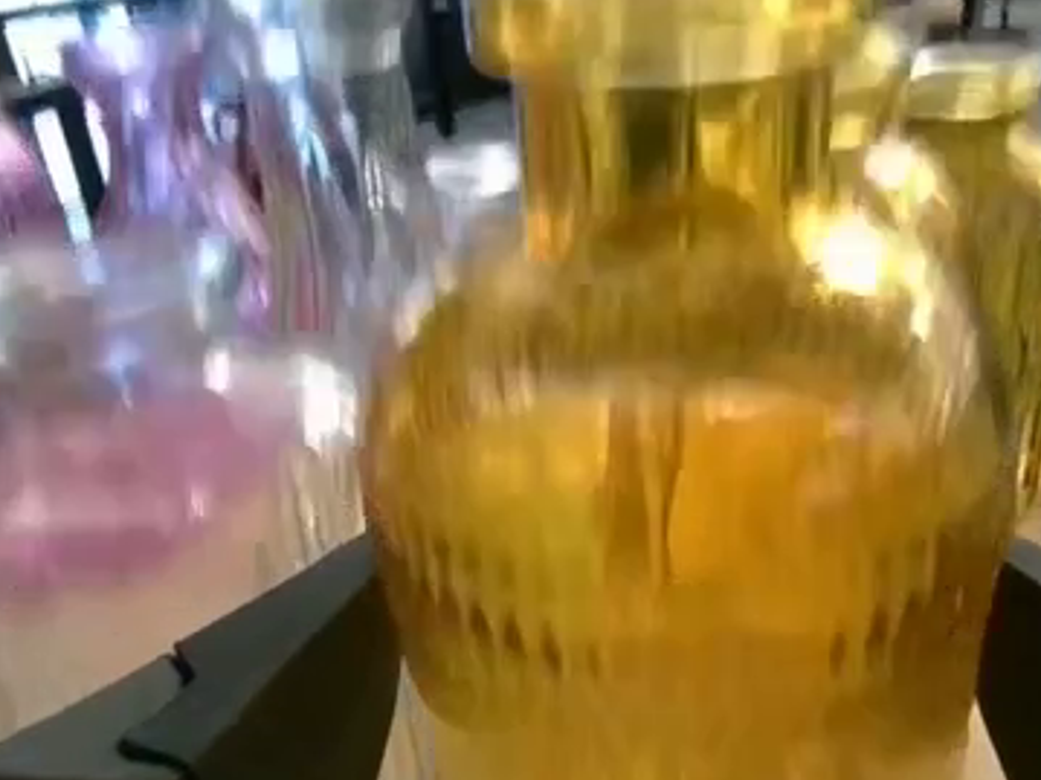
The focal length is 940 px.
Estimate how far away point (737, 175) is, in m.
0.07
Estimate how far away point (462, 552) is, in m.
0.07
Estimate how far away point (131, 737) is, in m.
0.06
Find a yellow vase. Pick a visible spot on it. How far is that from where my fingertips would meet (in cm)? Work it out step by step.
Where the fingertips would meet: pixel (682, 573), depth ≈ 10.9 cm
Yellow vase: pixel (685, 465), depth ≈ 7.0 cm
Ahead = object depth - fingertip depth = 7.0 - 10.9 = -3.9 cm
Right of the fingertips ≈ -0.4 cm
Down from the fingertips ≈ -1.5 cm
Distance = √(ahead² + right² + down²) = √((-3.9)² + (-0.4)² + (-1.5)²) = 4.2 cm
